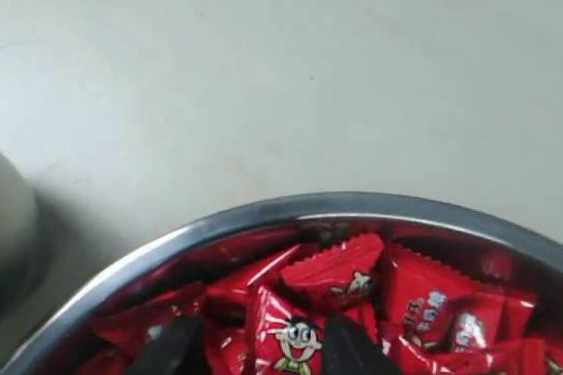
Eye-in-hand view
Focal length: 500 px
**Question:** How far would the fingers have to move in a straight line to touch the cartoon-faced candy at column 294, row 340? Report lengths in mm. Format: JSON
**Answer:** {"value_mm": 23}

